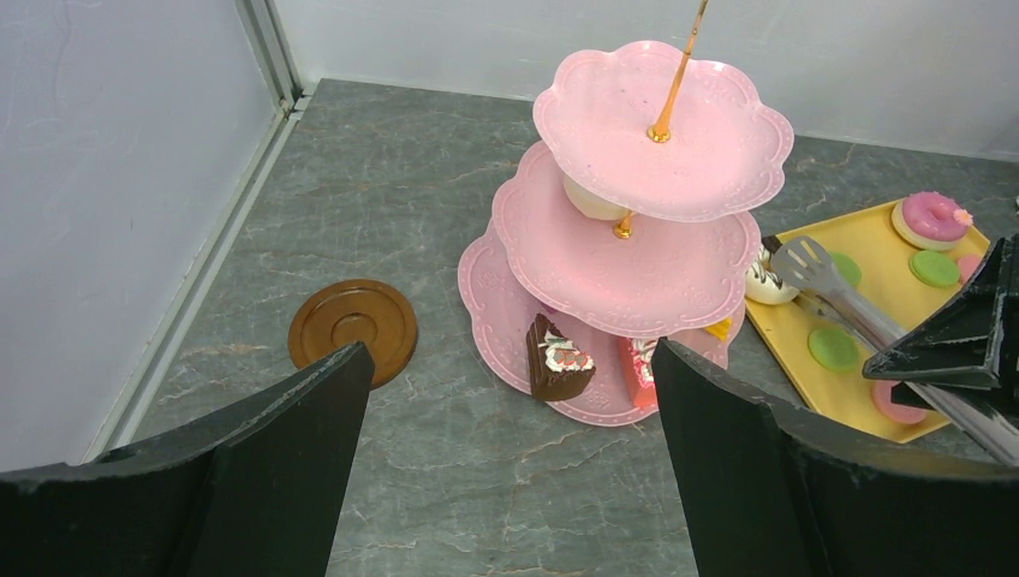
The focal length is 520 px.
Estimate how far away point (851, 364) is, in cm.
46.8
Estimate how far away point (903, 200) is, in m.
0.569
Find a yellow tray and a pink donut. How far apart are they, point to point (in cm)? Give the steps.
Yellow tray: at (858, 235), depth ≈ 55.9 cm
Pink donut: at (931, 222), depth ≈ 53.8 cm
Difference in the image plane ≈ 6.5 cm
Depth difference = 55.9 − 53.8 = 2.1 cm
Distance = √(difference in the image plane² + depth difference²) = √(6.5² + 2.1²) = 6.8 cm
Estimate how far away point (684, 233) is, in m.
0.410
